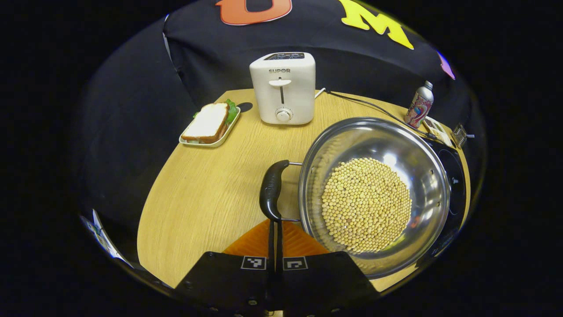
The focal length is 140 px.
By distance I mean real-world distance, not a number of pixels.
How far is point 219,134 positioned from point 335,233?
29.0 centimetres

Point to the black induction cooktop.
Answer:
(453, 176)

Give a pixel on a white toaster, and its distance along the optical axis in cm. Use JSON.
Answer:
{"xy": [283, 88], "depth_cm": 21.2}

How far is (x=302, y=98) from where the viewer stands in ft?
0.759

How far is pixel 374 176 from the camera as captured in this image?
0.204m

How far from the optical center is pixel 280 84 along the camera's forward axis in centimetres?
20.0

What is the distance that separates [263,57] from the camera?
0.220 metres

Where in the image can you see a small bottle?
(419, 104)

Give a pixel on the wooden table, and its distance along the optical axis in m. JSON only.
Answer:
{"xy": [202, 198], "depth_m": 0.208}

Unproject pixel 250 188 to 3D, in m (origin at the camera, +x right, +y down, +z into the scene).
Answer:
(-0.047, 0.050, 0.217)

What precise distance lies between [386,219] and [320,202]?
11.6 centimetres

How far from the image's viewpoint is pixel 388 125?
0.611 ft

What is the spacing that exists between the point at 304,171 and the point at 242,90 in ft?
1.465

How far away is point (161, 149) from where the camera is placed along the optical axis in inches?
17.21

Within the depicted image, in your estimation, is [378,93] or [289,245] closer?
[289,245]

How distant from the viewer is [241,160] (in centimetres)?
25.1

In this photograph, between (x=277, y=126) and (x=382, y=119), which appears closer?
(x=382, y=119)

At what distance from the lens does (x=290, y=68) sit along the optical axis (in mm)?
178

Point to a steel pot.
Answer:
(422,154)

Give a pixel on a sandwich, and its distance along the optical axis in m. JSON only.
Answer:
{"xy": [210, 125], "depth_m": 0.265}

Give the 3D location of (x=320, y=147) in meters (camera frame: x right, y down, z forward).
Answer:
(0.053, -0.020, 0.177)
